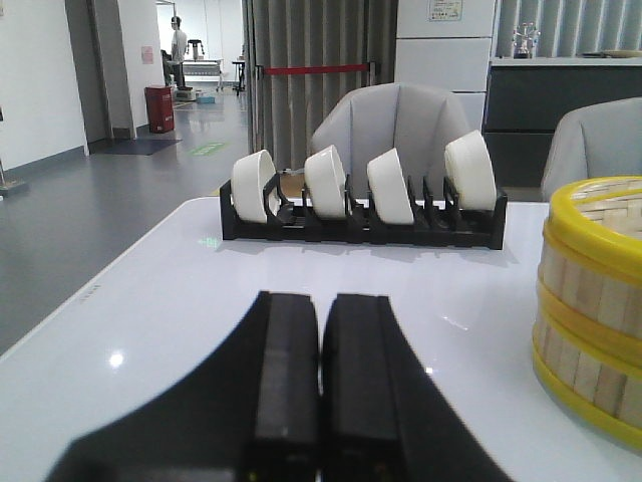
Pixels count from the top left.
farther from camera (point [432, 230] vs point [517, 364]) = point [432, 230]
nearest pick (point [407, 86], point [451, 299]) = point [451, 299]
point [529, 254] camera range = 0.675m
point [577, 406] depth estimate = 0.376m
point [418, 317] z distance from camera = 0.519m
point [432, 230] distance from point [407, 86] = 0.988m
